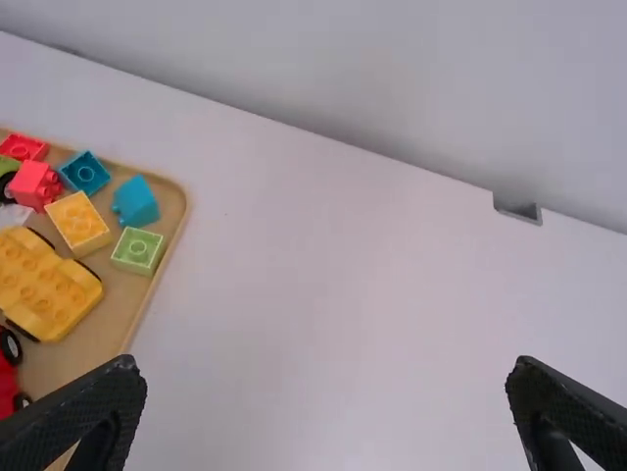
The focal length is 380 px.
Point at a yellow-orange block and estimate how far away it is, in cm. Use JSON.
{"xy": [79, 224], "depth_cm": 31.6}
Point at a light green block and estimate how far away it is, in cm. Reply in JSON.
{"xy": [138, 250], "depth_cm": 32.4}
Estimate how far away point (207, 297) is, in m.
0.33
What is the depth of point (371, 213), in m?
0.42
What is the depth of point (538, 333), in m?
0.39
